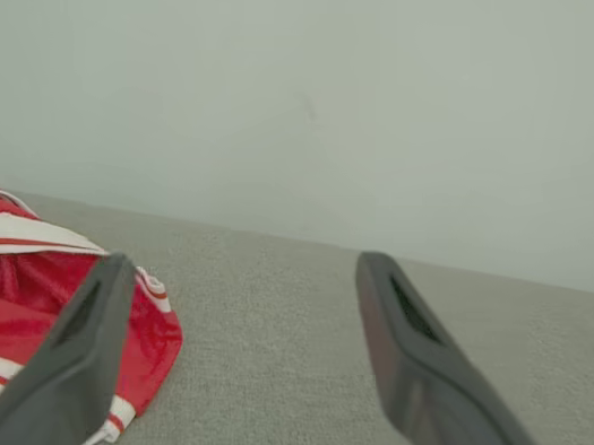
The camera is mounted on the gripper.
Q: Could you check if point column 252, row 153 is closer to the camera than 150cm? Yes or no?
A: yes
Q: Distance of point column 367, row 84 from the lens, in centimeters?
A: 63.5cm
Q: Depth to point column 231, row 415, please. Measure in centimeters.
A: 25.7cm
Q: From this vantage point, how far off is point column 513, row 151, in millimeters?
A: 701mm
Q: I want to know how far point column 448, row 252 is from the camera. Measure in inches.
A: 29.3in
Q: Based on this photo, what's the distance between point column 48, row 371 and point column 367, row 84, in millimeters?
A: 600mm
